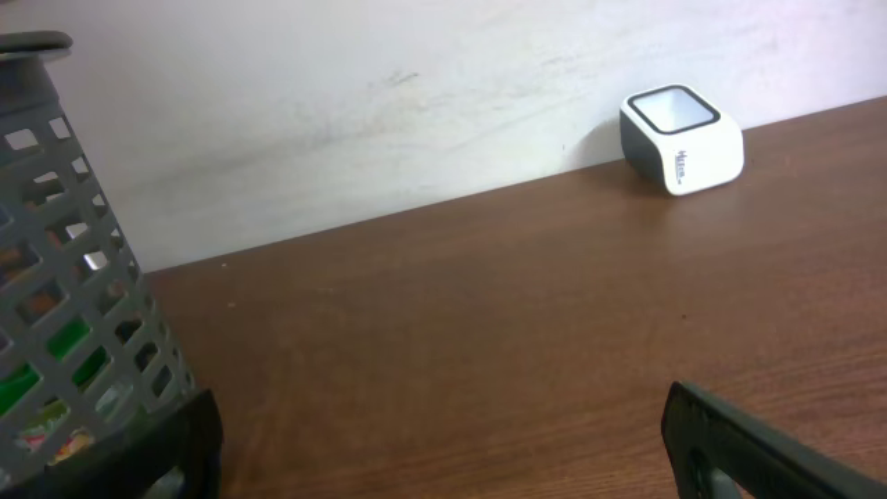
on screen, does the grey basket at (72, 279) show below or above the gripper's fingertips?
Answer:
above
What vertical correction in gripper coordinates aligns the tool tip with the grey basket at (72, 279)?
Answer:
4.3 centimeters down
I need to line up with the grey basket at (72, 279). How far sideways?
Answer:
19.3 centimeters left
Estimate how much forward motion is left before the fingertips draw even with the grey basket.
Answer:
~13.0 centimeters
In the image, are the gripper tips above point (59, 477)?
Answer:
yes
